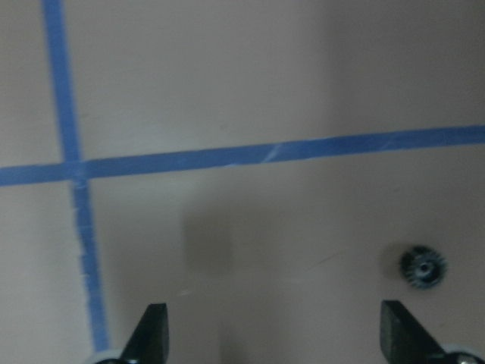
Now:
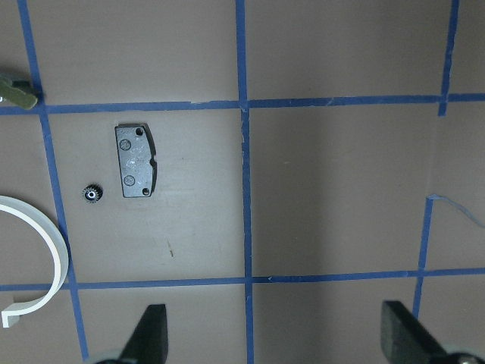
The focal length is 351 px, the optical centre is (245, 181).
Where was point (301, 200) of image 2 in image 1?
out of view
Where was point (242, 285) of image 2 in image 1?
out of view
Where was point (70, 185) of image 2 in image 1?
out of view
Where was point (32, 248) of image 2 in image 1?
out of view
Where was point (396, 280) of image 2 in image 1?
out of view
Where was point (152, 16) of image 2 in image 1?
out of view
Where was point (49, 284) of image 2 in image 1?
out of view
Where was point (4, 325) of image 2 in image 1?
out of view
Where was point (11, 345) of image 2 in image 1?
out of view
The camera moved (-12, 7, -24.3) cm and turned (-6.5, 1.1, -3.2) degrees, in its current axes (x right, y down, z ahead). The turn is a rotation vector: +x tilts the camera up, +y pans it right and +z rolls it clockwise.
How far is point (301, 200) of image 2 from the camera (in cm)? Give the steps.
Same point in image 1: out of view, so can't triangulate
Depth ≈ 45.8 cm
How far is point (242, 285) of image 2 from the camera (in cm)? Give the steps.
Same point in image 1: out of view, so can't triangulate
Depth ≈ 49.0 cm
